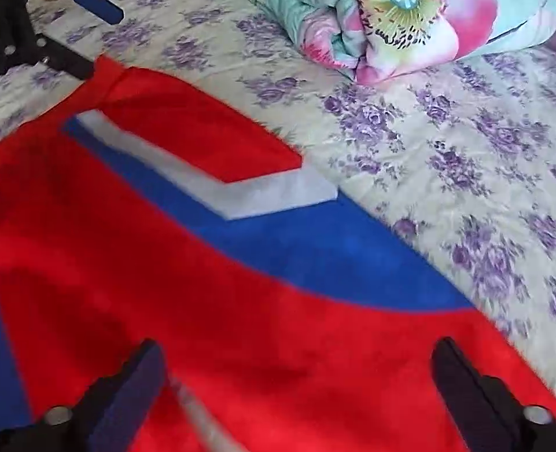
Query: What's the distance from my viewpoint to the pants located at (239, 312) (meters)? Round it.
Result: Approximately 0.20 m.
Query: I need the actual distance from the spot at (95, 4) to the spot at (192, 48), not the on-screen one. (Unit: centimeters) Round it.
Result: Roughly 11 cm.
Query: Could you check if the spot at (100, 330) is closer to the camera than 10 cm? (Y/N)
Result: N
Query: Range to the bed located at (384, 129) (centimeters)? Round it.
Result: It's about 30 cm away.
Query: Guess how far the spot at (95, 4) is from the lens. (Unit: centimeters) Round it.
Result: I'd say 25 cm.
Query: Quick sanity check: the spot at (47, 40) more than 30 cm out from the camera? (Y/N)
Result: N
